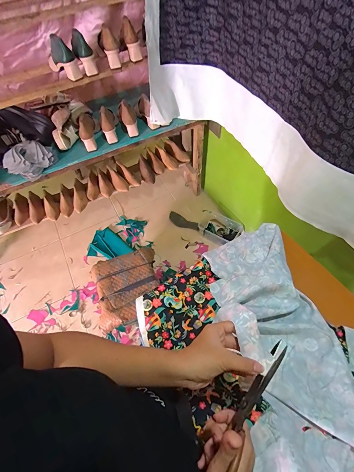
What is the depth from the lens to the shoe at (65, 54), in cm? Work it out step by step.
Edge pixels: (49, 36), (82, 76)
Actual span across the view ≈ 20.7 cm
Apparent span = √((82 − 49)² + (76 − 36)²) = 52 px
Focal length ≈ 240 px
Distance = focal length × actual span ÷ apparent span = 240 × 20.7 ÷ 52 = 95.5 cm
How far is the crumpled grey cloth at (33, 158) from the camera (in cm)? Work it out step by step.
Edge pixels: (2, 159), (57, 159)
Actual span across the view ≈ 23.6 cm
Apparent span = 57 − 2 = 55 px
Distance = focal length × actual span ÷ apparent span = 240 × 23.6 ÷ 55 = 103.0 cm
